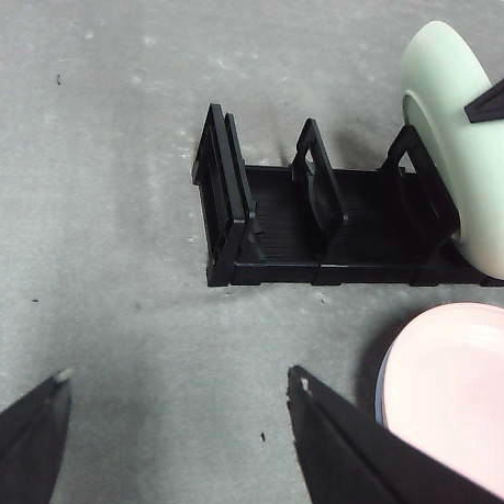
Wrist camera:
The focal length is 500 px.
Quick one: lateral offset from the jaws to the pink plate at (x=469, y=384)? Right: 20.6 cm
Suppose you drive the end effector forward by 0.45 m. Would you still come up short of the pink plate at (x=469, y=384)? No
